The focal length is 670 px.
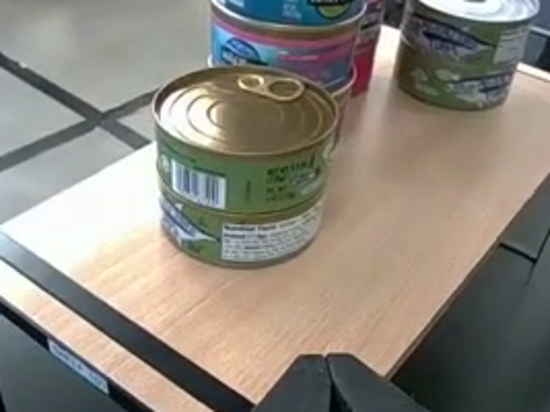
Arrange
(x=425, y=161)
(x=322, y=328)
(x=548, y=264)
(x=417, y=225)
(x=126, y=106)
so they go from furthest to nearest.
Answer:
(x=126, y=106) → (x=548, y=264) → (x=425, y=161) → (x=417, y=225) → (x=322, y=328)

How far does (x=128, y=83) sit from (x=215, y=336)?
2.398 metres

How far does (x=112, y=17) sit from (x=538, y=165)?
288.3cm

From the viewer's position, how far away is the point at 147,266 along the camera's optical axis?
1.038 feet

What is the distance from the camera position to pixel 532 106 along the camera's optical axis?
0.479 meters

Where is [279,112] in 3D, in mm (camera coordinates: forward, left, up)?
(313, -2, 42)

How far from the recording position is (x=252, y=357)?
277 millimetres

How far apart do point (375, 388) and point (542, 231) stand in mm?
571

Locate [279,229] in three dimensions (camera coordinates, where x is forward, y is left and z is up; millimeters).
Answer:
(311, -2, -12)

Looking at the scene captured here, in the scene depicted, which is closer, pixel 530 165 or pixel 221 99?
pixel 221 99

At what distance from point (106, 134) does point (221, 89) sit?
6.631ft

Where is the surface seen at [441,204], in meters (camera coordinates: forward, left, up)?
(0.378, -0.094, 0.000)

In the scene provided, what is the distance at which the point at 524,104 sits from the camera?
481 mm

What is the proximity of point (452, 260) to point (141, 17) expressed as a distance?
2947mm

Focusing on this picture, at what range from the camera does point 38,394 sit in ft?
1.409

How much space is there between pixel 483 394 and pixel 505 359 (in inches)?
1.64

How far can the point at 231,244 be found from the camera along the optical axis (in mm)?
311

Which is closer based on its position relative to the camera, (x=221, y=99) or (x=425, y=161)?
(x=221, y=99)

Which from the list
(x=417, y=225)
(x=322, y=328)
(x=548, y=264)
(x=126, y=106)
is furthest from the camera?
(x=126, y=106)

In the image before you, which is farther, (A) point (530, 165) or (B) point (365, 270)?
(A) point (530, 165)

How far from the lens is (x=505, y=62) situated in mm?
447

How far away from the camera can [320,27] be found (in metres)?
0.338

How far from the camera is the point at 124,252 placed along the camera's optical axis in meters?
0.323
